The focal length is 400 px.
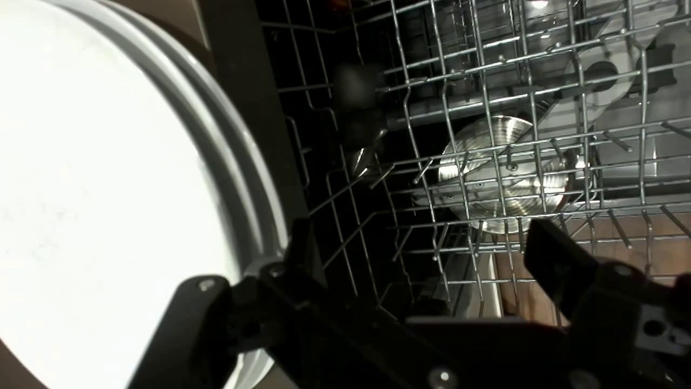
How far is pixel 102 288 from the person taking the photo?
0.181 meters

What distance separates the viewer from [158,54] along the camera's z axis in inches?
5.51

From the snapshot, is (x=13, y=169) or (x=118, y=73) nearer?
(x=118, y=73)

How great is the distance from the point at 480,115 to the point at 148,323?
15.60 inches

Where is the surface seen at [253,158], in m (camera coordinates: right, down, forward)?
(-0.037, -0.014, 0.154)

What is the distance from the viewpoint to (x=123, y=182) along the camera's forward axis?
15.9cm

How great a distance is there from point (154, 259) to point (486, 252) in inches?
16.27

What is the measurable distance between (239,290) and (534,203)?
0.432 meters

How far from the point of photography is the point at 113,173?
15.9cm

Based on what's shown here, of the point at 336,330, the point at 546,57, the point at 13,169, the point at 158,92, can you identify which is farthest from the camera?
the point at 546,57

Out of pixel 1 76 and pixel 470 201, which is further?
pixel 470 201

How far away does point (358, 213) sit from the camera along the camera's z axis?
0.484 m

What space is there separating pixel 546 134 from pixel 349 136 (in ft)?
0.705

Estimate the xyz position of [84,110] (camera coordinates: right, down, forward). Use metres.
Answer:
(-0.101, -0.033, 0.152)

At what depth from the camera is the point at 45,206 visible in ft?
0.585

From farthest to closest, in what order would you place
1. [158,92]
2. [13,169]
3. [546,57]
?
[546,57]
[13,169]
[158,92]

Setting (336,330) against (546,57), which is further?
(546,57)

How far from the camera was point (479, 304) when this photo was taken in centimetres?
54.0

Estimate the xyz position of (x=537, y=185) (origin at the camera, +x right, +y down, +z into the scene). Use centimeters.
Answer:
(21.9, -1.2, 45.7)

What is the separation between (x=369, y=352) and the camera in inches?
3.06

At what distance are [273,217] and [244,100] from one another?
5.3 cm

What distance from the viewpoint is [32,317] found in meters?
0.201

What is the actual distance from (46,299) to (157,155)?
4.48 inches
